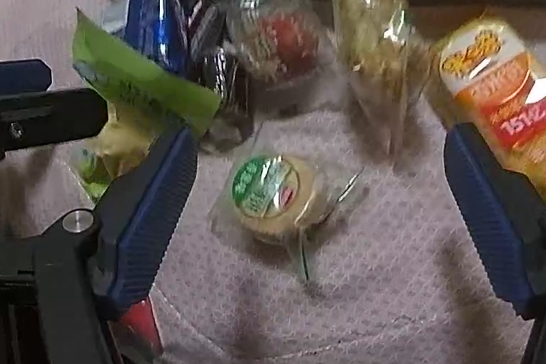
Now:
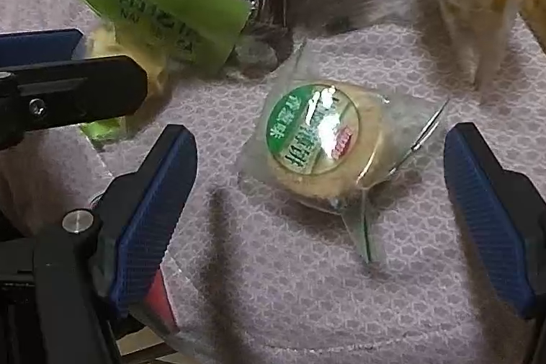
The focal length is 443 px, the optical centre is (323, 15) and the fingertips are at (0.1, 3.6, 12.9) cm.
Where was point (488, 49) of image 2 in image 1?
[395, 129]
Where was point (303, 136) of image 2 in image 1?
[258, 191]
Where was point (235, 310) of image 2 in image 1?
[210, 328]
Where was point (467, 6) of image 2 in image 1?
[377, 99]
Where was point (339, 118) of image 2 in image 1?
[284, 178]
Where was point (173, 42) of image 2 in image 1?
[161, 122]
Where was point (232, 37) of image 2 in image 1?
[207, 119]
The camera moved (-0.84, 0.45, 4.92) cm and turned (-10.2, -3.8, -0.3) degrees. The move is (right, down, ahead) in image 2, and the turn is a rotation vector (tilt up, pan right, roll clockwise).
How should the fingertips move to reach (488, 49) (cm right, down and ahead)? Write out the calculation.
In image 1: (395, 129)
Lens distortion: too large to triangulate
Depth by eye ≈ 12.3 cm
Right of the camera ≈ 4.8 cm
Down from the camera ≈ 1.0 cm
Offset = (right, down, depth) - fingertips = (4.8, 1.0, 12.3) - (0.1, 3.6, 12.9) = (4.7, -2.6, -0.6) cm
Would the fingertips close on that exact spot? no
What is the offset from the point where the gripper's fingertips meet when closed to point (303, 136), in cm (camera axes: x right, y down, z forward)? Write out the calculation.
In image 1: (258, 191)
Lens distortion: too large to triangulate
Depth by eye ≈ 11.5 cm
Right of the camera = (x - centre x) * depth / focal length = (303 - 323) * 11.5 / 443 = -0.5 cm
Down from the camera = (y - centre y) * depth / focal length = (136 - 15) * 11.5 / 443 = 3.1 cm
Offset = (right, down, depth) - fingertips = (-0.5, 3.1, 11.5) - (0.1, 3.6, 12.9) = (-0.6, -0.5, -1.4) cm
Would the fingertips close on that exact spot? yes
